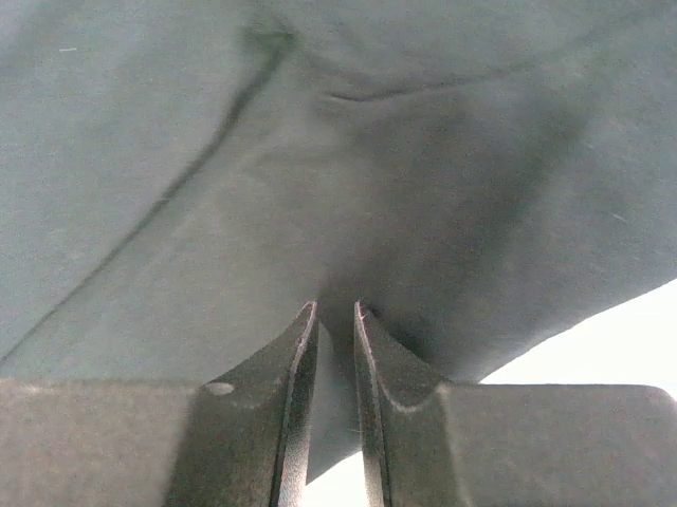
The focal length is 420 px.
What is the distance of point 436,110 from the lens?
13.6 cm

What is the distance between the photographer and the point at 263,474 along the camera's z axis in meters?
0.061

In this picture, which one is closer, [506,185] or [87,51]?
[506,185]

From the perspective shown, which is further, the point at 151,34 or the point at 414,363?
the point at 151,34

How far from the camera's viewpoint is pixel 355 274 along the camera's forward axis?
0.486ft

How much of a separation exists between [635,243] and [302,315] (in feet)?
0.341

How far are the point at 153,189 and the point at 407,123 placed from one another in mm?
102

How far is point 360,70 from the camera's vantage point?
0.459 feet

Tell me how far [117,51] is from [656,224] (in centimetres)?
20.2

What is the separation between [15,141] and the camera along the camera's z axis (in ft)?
0.567

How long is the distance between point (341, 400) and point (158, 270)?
0.089 metres

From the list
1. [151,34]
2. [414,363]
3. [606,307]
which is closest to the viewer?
[414,363]

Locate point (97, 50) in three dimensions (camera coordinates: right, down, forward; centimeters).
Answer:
(-9.9, -8.5, 16.8)

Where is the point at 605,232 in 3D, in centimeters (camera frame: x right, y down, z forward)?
(8.1, -0.8, 12.5)

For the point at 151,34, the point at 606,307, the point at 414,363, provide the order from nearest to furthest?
1. the point at 414,363
2. the point at 606,307
3. the point at 151,34

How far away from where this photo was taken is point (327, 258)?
150 mm

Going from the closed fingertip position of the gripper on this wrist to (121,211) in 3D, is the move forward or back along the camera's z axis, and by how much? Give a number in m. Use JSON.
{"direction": "forward", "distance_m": 0.020}

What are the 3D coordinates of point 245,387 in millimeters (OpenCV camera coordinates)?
(-17, 24, 78)

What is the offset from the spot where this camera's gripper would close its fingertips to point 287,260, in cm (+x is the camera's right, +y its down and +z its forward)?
(-1.8, -1.8, 0.5)

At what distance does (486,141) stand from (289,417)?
10.4cm

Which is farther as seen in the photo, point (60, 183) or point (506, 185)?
point (60, 183)

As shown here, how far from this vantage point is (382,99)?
140 mm

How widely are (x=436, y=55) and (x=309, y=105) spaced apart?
0.045m

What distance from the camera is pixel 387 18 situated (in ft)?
0.440

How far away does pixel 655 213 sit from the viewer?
12.0 cm

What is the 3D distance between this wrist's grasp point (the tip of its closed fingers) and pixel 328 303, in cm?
0.4

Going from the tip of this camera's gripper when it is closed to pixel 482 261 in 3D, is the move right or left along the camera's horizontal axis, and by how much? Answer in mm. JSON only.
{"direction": "right", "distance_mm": 49}
